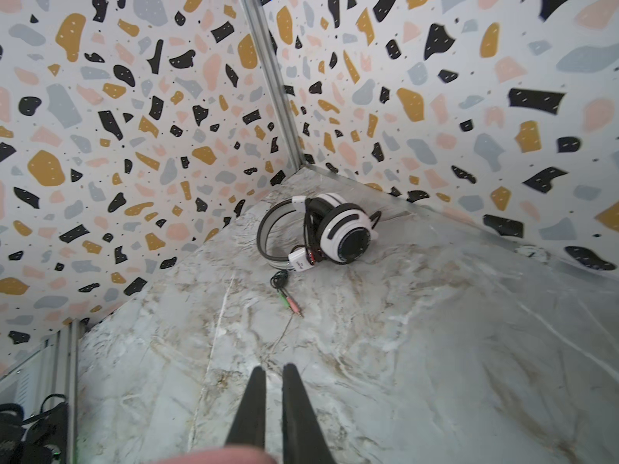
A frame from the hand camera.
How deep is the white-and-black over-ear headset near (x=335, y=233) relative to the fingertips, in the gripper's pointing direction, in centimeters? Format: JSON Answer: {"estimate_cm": 32.3}
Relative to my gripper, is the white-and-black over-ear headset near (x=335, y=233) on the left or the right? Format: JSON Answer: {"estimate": "right"}
